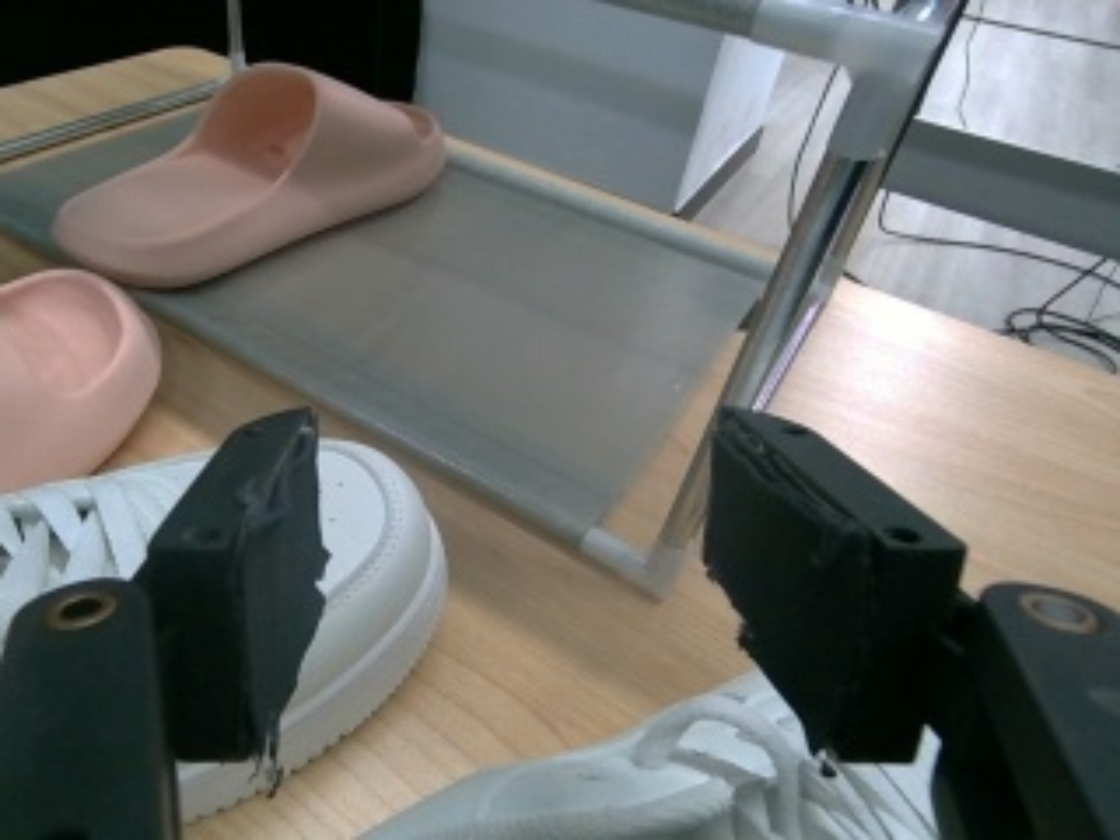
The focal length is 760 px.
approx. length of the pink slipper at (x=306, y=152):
0.215m
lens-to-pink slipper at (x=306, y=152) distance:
0.410m
